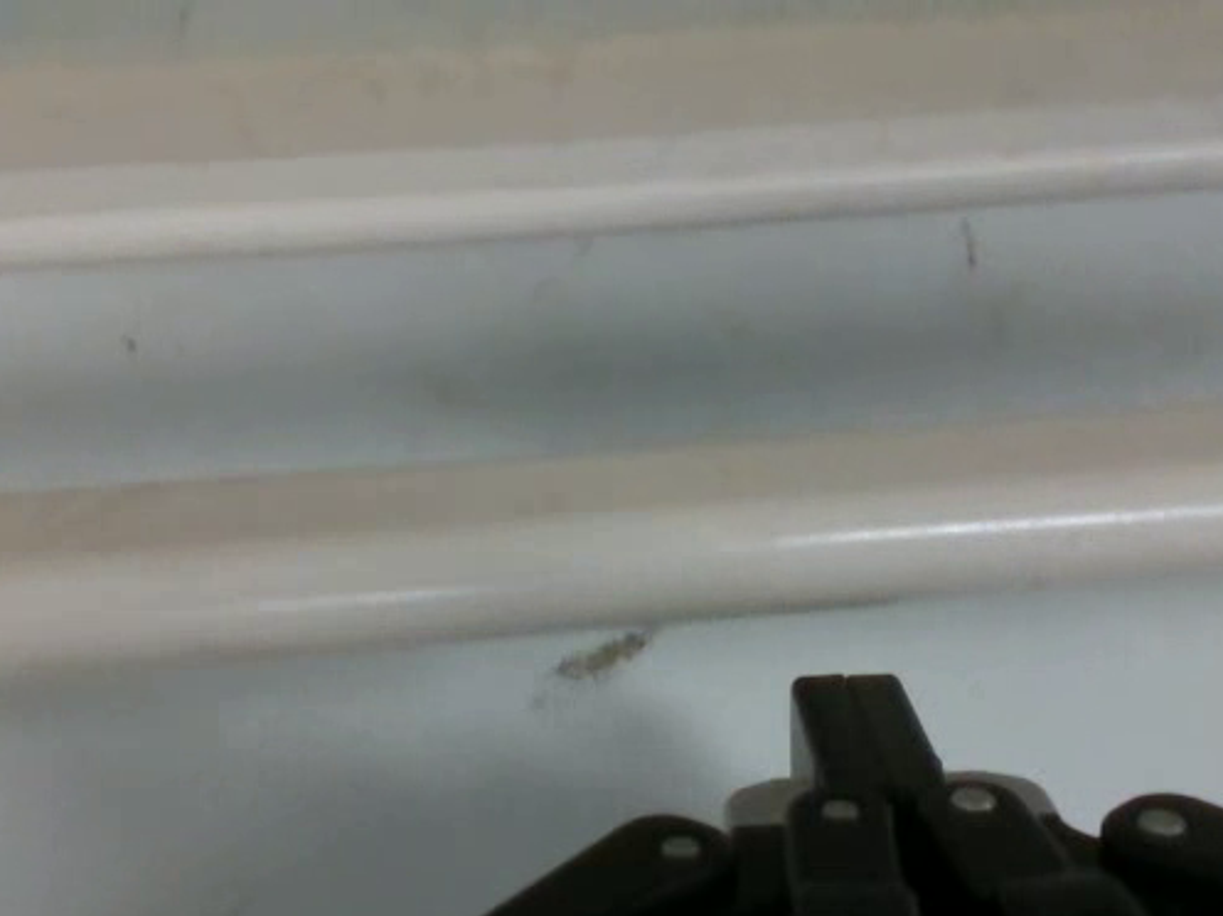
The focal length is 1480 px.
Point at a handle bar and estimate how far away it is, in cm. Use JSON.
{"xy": [613, 574], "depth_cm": 14.1}
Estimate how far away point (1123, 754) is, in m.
0.262
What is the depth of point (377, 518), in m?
0.142
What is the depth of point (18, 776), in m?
0.258
